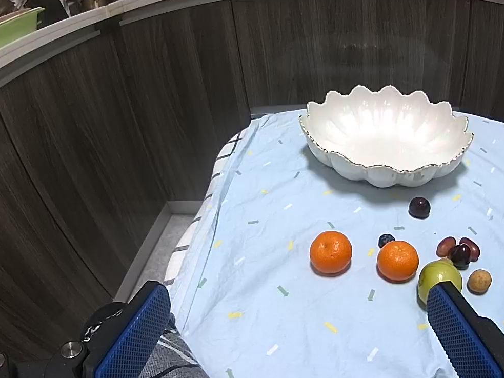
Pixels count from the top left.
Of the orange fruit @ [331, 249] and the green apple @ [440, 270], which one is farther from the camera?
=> The orange fruit.
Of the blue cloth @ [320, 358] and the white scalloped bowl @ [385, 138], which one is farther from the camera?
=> The white scalloped bowl.
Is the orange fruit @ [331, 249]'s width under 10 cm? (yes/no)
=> Yes.
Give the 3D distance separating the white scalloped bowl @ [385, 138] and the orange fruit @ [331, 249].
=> ~307 mm.
